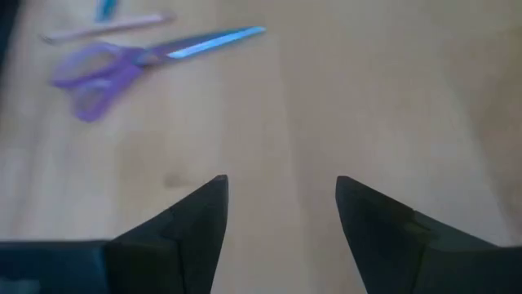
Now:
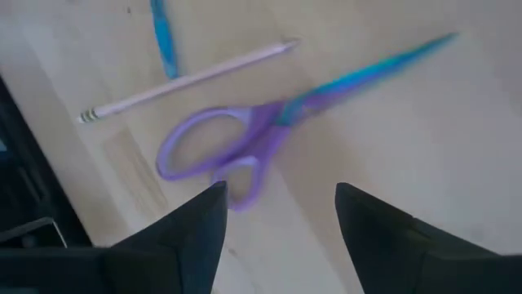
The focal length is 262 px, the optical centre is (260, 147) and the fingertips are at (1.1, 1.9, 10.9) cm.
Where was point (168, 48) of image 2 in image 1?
[108, 6]
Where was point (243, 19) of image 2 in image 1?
out of view
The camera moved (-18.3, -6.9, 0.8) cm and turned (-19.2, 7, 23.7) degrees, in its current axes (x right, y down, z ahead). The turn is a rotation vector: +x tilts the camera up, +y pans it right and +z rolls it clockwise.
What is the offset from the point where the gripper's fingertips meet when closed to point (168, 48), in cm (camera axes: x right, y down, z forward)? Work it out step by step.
Match in image 1: (108, 6)
Lens distortion: small
Without the rotation = (108, 6) rotated by (19.2, -7, -23.7) degrees = (-70, -40)
Parallax in x = -70 - 168 = -238 px
Pixels from centre = -70 - 260 = -330 px
Depth = (focal length * move right - pixels from centre * move ahead) / parallax = (262 * (-18.3) - (-330) * 0.8) / (-238) = (-4794.6 - (-264)) / (-238) = -4530.6 / (-238) = 19.0 cm
Right of the camera = (x - centre x) * depth / focal length = (168 - 260) * 19.0 / 262 = -6.7 cm
Down from the camera = (y - centre y) * depth / focal length = (48 - 147) * 19.0 / 262 = -7.2 cm
Offset = (right, down, depth) - fingertips = (-6.7, -7.2, 19.0) - (1.1, 1.9, 10.9) = (-7.8, -9.1, 8.1) cm
Would the fingertips close on that exact spot? no
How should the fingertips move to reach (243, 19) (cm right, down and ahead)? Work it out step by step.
Match in image 1: out of view, so can't triangulate
Estimated depth ≈ 17.2 cm
Right of the camera = (x - centre x) * depth / focal length = (243 - 260) * 17.2 / 262 = -1.1 cm
Down from the camera = (y - centre y) * depth / focal length = (19 - 147) * 17.2 / 262 = -8.4 cm
Offset = (right, down, depth) - fingertips = (-1.1, -8.4, 17.2) - (1.1, 1.9, 10.9) = (-2.2, -10.3, 6.3) cm
Would the fingertips close on that exact spot? no
